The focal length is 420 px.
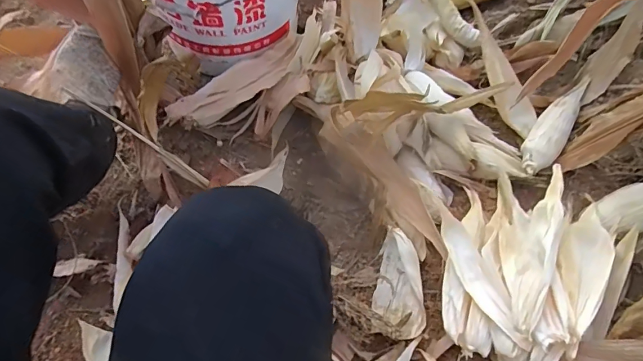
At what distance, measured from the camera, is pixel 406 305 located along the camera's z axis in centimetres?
60.7

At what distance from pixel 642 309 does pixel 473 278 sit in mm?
178

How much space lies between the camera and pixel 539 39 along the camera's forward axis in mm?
757

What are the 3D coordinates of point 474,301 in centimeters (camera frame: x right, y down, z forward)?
(19.6, 15.5, 53.7)

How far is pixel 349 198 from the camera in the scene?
0.763 m

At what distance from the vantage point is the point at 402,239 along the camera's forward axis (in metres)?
0.627

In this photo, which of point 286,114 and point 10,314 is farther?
point 286,114

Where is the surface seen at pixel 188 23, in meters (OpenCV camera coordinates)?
(-0.226, -0.268, 0.713)

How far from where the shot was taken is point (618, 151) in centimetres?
69.9

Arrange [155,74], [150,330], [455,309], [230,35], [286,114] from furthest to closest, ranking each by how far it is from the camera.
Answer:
[286,114]
[230,35]
[155,74]
[455,309]
[150,330]

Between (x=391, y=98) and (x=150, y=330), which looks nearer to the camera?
(x=150, y=330)

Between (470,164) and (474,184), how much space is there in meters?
0.034

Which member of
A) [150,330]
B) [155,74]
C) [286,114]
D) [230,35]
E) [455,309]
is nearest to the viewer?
[150,330]

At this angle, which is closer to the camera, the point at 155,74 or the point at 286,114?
the point at 155,74

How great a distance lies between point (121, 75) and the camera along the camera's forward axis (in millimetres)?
619

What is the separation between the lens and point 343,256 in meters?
0.700

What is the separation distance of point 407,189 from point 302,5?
0.541 m

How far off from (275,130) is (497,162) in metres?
0.396

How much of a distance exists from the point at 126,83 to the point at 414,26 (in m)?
0.536

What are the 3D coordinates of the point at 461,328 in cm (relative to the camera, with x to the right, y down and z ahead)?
(17.6, 18.5, 52.4)

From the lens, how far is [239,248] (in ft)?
0.840

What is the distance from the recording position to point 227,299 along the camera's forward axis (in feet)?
0.826

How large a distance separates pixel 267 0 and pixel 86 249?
1.629 ft
